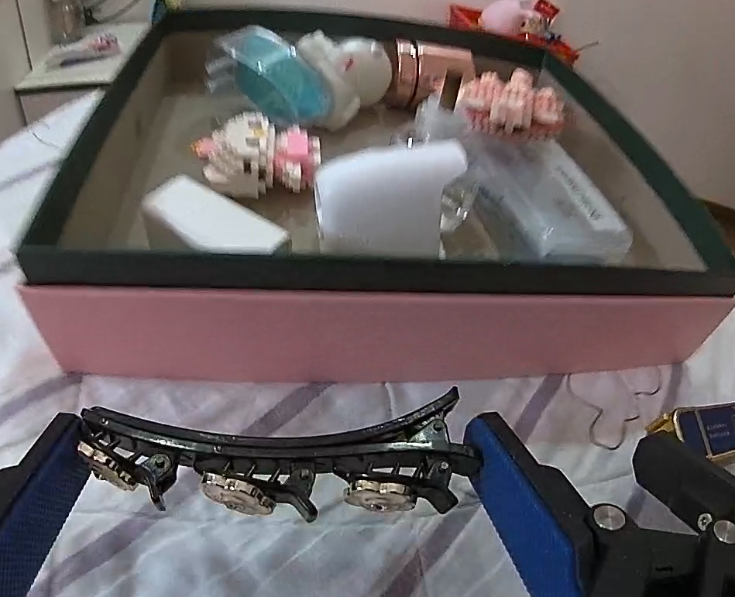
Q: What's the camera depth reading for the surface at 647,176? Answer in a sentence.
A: The surface at 647,176 sits about 0.225 m away.
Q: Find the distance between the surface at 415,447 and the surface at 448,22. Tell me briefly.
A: Roughly 1.389 m.
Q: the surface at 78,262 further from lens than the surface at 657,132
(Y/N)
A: N
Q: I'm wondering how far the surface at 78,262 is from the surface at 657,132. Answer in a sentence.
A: The distance is about 1.977 m.
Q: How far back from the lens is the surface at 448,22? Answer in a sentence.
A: Its depth is about 1.199 m.
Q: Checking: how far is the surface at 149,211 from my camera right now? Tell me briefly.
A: Estimated at 0.144 m.
